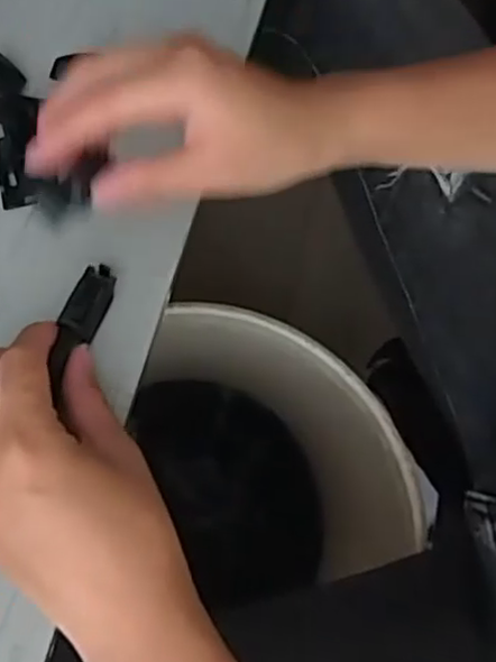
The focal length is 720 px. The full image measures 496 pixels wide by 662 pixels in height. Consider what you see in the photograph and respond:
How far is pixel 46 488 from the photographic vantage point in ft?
0.87

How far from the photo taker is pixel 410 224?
483 millimetres

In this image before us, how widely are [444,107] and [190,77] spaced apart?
118mm

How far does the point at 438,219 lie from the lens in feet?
1.54

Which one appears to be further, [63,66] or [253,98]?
[63,66]

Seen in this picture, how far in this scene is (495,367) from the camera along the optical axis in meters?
0.48

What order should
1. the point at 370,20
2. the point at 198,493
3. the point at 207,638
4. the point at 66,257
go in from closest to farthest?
1. the point at 207,638
2. the point at 66,257
3. the point at 370,20
4. the point at 198,493

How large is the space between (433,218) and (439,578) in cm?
22.2

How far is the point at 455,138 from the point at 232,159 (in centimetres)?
10.7

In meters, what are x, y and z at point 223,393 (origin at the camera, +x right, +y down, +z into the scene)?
(-0.031, 0.066, 0.865)

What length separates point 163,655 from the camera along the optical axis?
274mm

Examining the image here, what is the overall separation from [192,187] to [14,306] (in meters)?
0.10

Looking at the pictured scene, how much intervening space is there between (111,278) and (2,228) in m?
0.06

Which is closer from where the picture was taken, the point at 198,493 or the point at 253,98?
the point at 253,98

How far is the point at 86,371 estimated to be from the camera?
0.32 meters

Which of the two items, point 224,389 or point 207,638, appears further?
point 224,389

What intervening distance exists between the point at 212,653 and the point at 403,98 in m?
0.23

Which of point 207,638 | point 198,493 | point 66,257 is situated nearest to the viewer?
point 207,638

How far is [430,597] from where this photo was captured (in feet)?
1.62

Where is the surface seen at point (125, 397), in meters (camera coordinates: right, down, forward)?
(-0.058, 0.030, 0.343)

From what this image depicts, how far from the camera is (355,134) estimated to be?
0.32 m

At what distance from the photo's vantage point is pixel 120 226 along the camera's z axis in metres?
0.34

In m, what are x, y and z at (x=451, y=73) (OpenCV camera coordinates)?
(0.091, -0.117, 0.328)
